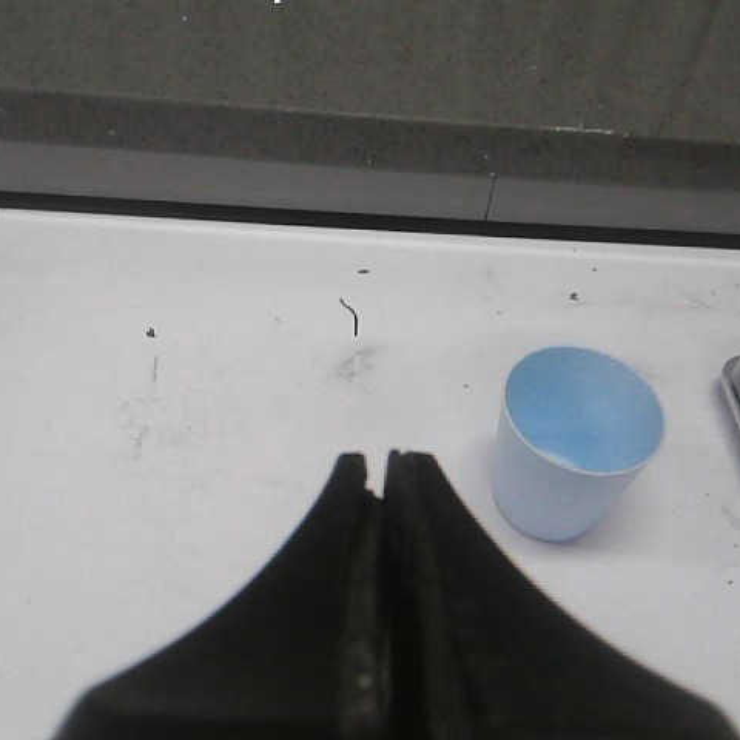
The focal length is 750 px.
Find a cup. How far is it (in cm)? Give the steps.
Position in the image: (581, 417)
Edges: (563, 540), (593, 351)
Size in pixels = sqrt((593 - 563)^2 + (540 - 351)^2) = 191 px
True size: about 9.8 cm
Distance = focal length * true size / size in pixels = 750 * 9.8 / 191 = 38.5 cm
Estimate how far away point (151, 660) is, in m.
0.06
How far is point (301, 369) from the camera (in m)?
0.46
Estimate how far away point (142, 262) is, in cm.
51.1
